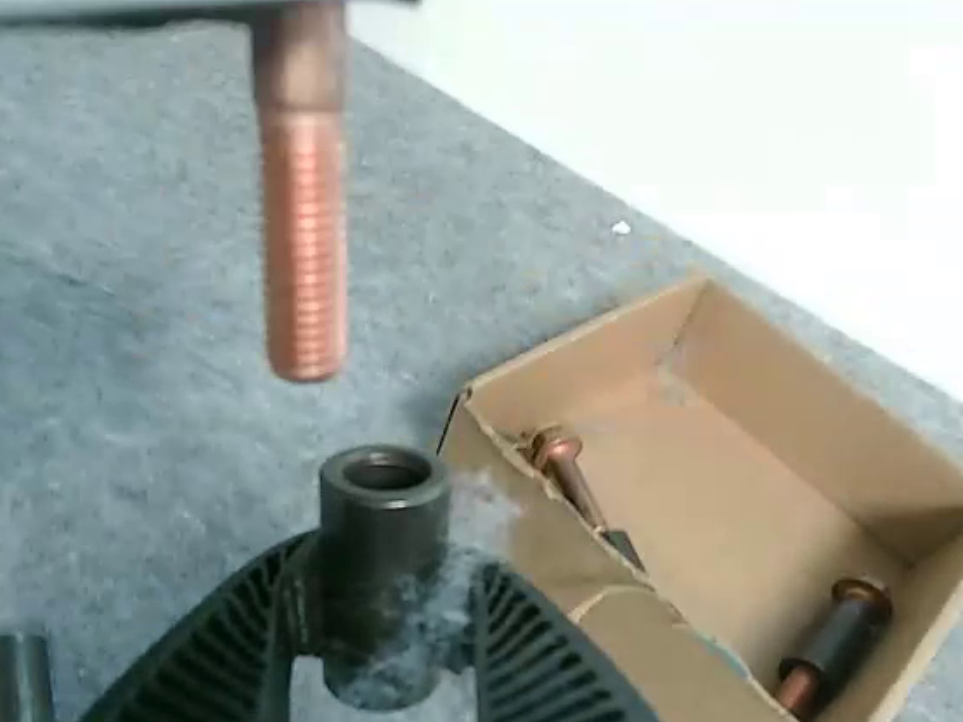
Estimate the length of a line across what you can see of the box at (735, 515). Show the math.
Physical size ~ 15.5 cm
Endpoints: (572, 332), (901, 702)
Size in pixels = sqrt((901 - 572)**2 + (702 - 332)**2) = 495 px
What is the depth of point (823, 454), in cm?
33.6
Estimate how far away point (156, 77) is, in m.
0.447
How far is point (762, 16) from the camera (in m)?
0.400
